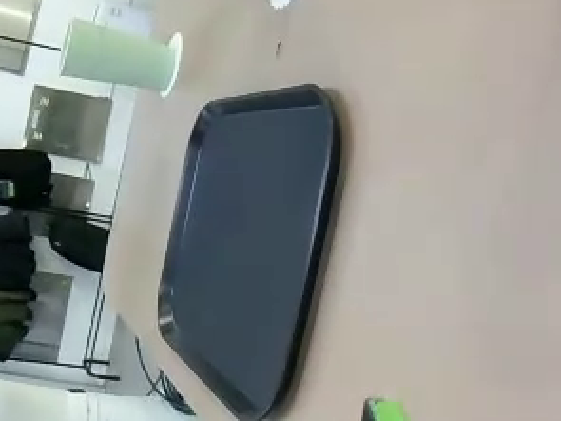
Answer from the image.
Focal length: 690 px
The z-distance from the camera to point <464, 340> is 34cm.
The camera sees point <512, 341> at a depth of 31cm.
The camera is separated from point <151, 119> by 104cm.
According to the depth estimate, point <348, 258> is 46cm from the camera.
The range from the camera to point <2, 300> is 391cm.
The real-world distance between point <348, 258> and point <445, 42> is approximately 15cm.
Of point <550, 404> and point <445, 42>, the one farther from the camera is point <445, 42>.
